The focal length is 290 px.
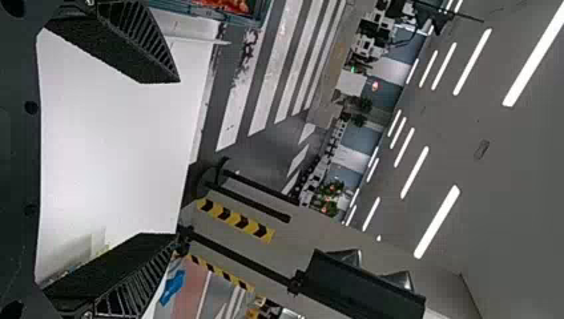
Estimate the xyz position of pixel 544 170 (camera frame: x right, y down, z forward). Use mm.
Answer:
(2222, 107, 2420)

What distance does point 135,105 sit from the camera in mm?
491

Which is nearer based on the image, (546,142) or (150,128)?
(150,128)

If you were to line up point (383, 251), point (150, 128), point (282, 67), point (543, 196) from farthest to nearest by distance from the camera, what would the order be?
point (282, 67), point (383, 251), point (543, 196), point (150, 128)

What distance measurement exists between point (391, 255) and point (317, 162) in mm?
10054

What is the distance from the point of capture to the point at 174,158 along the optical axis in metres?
0.671

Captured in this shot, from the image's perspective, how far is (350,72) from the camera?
8315 millimetres

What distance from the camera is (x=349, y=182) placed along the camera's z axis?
15.689 meters

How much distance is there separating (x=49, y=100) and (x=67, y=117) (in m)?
0.034

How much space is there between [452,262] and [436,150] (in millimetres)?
2709

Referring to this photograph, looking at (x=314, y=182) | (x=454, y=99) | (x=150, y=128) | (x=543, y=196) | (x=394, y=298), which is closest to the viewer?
(x=150, y=128)

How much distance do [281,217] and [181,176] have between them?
188.5 centimetres

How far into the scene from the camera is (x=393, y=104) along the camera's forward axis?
14283 mm

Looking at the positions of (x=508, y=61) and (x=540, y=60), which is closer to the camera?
(x=540, y=60)

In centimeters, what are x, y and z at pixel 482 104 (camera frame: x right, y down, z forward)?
(294.1, -79.4, 420.6)

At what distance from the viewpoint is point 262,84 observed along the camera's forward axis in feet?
10.440

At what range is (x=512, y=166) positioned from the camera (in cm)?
287.9

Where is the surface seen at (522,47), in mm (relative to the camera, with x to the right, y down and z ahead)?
(3145, -1459, 3749)

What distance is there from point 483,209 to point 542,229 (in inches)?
35.11

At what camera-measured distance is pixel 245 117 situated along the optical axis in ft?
10.137

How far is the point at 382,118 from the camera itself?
14.584 metres

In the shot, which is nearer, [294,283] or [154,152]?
[154,152]

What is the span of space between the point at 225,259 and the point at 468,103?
15.082 feet
